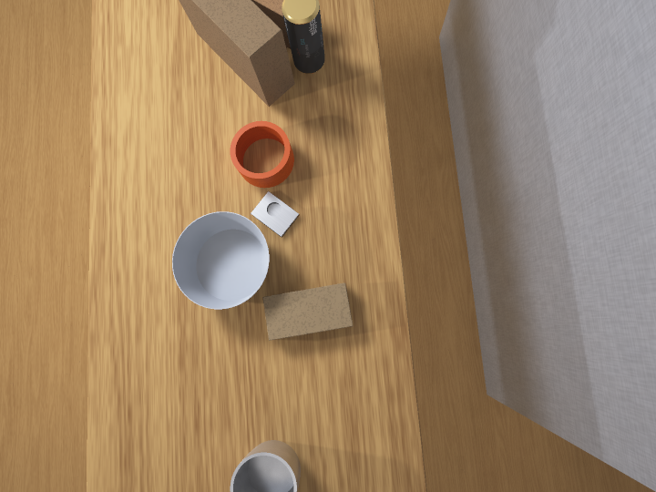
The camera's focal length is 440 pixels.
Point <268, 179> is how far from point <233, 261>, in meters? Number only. 0.140
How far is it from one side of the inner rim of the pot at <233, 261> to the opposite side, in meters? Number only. 0.139
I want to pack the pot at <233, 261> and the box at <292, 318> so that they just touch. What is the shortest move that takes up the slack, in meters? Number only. 0.012
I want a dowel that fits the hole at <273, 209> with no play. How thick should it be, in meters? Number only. 0.023
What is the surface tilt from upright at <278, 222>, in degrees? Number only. 90
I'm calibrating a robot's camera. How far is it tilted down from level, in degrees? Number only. 80
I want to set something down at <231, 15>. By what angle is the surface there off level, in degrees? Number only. 0
